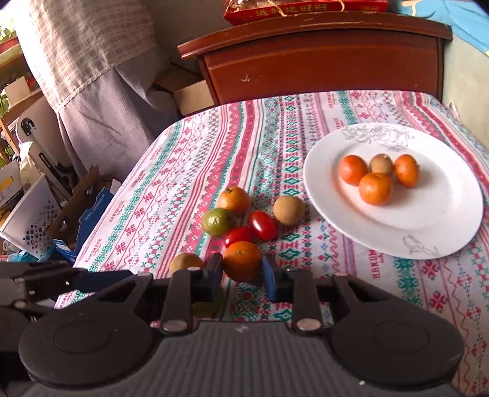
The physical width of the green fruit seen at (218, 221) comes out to 3.1 centimetres.
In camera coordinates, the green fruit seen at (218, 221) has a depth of 20.6 centimetres.
